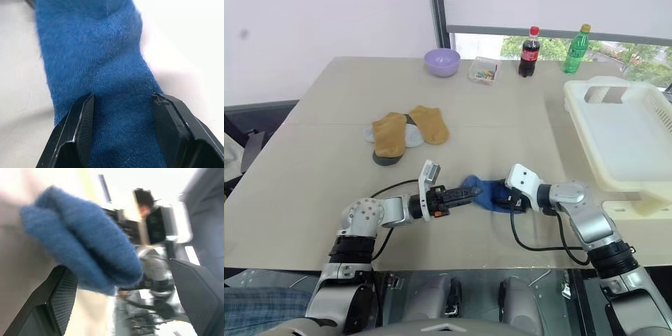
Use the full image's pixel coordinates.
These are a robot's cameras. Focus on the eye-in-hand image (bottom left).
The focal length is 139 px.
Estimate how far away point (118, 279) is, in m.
0.082
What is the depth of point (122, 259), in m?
0.077
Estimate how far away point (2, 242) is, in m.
0.069
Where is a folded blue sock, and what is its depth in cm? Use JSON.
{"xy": [87, 245], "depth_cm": 7.4}
